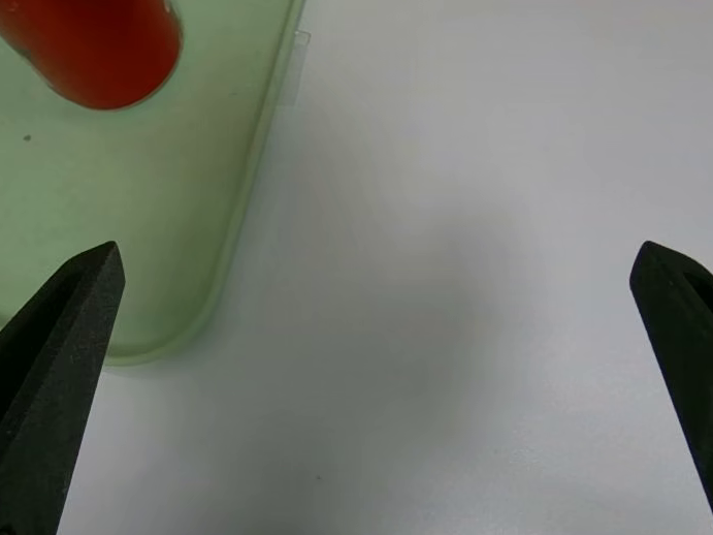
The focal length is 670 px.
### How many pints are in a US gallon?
Eight pints

### Depth reading at the spot at column 123, row 20? A rough figure will do.
9 in

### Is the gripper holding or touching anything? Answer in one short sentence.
No, the gripper is open and nothing is between its fingers.

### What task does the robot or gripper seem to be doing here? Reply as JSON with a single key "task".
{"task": "unclear, but possibly picking up or placing an object at a tray"}

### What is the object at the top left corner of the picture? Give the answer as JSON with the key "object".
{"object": "a red, rounded, cylinder-like item"}

### depth from camera for the white table seen at column 497, row 123
A rough figure will do.
10 in

